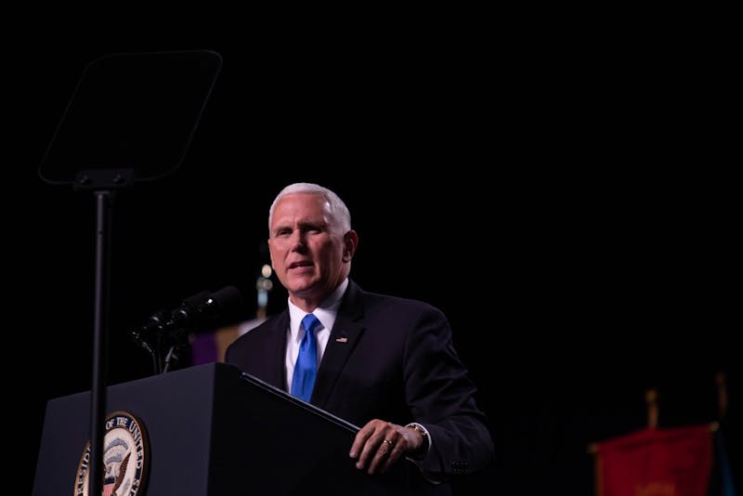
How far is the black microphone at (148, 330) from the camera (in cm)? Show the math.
Opposite edges: (134, 341), (170, 312)
True size across the line of sight: about 9.0 cm
Size in the image = sqrt((170 - 134)^2 + (341 - 312)^2) = 46 px
Focal length: about 4830 px
Distance = focal length * true size / size in the image = 4830 * 9.0 / 46 = 945.0 cm
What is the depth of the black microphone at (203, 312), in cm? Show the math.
Opposite edges: (166, 325), (240, 291)
True size across the line of sight: about 15.9 cm
Size in the image = sqrt((240 - 166)^2 + (325 - 291)^2) = 81 px
Distance = focal length * true size / size in the image = 4830 * 15.9 / 81 = 948.1 cm
